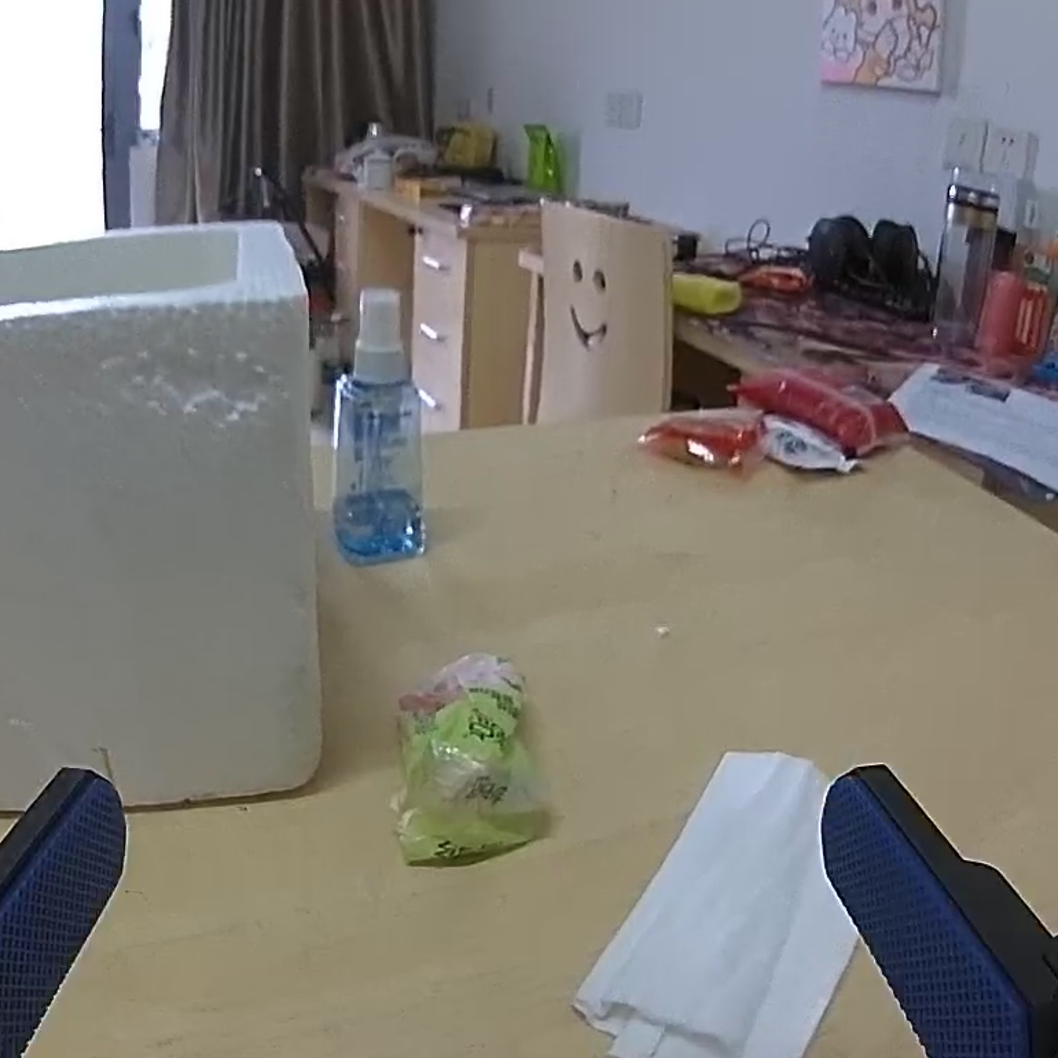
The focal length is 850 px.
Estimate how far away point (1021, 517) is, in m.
0.502
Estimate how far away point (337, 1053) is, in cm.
18.4
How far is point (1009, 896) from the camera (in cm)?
7.3
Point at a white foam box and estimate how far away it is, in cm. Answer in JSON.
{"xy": [25, 478], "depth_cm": 19.5}
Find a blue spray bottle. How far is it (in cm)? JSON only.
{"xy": [377, 404], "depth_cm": 37.9}
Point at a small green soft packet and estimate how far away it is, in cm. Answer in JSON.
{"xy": [467, 801], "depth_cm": 23.8}
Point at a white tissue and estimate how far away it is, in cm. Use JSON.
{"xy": [712, 987], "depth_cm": 19.0}
